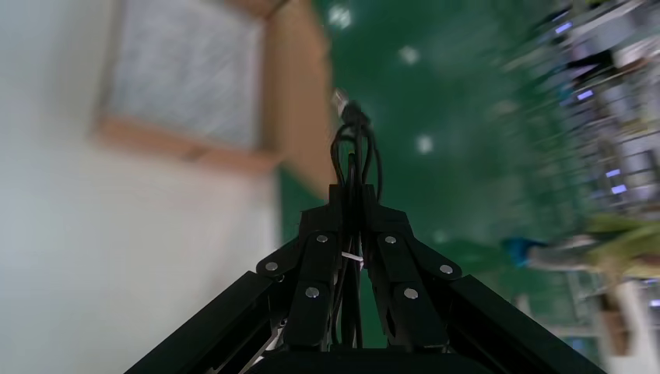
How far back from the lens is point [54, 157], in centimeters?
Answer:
28.9 cm
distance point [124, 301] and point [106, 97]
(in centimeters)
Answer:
19.2 cm
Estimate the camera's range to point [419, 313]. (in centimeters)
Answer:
8.2 cm
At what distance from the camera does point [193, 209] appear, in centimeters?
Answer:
34.9 cm
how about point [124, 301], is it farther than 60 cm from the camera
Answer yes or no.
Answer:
no
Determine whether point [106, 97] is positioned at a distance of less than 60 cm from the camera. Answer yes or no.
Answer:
yes
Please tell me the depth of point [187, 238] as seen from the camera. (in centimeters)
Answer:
33.9 cm
